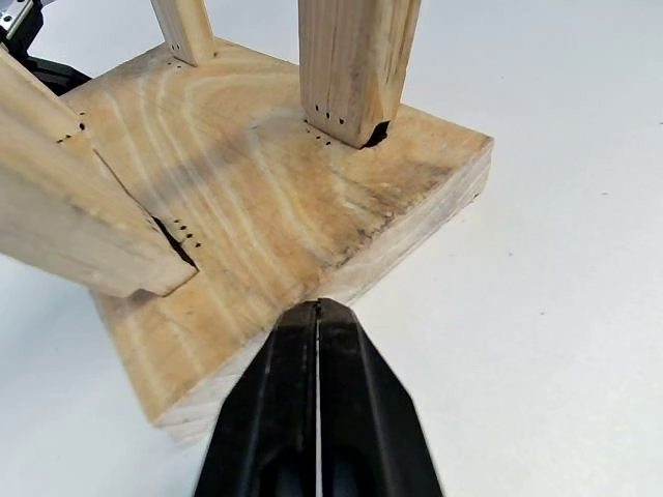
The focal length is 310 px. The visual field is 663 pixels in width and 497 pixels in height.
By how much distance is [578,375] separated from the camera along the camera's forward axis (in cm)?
10.4

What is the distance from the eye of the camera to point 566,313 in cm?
11.4

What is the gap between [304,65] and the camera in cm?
12.6

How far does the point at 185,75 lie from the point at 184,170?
9.3cm

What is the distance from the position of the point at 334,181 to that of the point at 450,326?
7.0 cm

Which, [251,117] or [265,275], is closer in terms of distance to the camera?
[265,275]

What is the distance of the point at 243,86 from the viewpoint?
171mm

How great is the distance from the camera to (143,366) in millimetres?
97

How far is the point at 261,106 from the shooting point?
0.156 meters

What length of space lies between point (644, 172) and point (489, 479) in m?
0.146

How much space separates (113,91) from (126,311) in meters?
0.170

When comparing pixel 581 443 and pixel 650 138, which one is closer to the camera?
pixel 581 443

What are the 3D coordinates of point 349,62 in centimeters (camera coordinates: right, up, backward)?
(0.9, 7.8, -11.4)

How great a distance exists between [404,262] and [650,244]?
93 millimetres

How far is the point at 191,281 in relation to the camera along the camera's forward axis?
0.356 ft

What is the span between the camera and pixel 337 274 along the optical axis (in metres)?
0.103

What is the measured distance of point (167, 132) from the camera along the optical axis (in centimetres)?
15.8

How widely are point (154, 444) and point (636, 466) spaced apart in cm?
15.3

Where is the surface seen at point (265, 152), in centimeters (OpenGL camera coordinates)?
(-2.6, 5.4, -13.5)

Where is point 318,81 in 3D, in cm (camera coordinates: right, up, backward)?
(-0.3, 7.8, -12.5)
